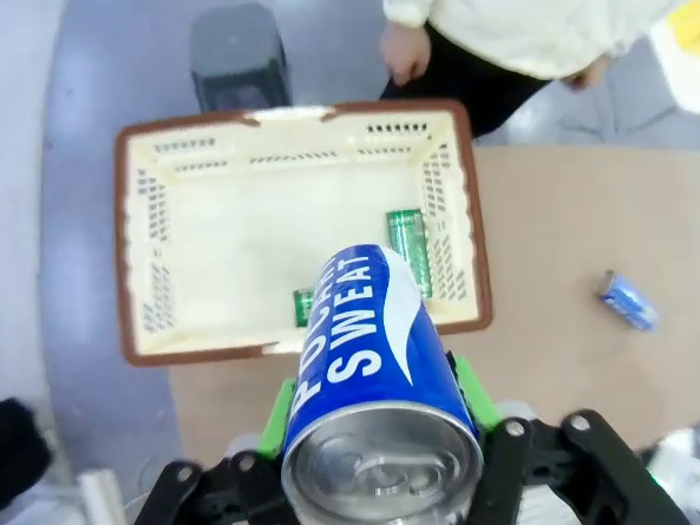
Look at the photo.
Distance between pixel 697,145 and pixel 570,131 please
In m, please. My estimate is 0.926 meters.
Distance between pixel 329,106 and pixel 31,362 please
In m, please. My estimate is 1.486 meters.
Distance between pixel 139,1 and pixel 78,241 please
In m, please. My estimate is 1.078 meters.
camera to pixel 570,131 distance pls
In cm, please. Maybe 163.8 centimeters.
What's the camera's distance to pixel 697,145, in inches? Its depth is about 67.5 inches.
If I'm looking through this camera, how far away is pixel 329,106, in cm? Looks like 43.4 centimeters.
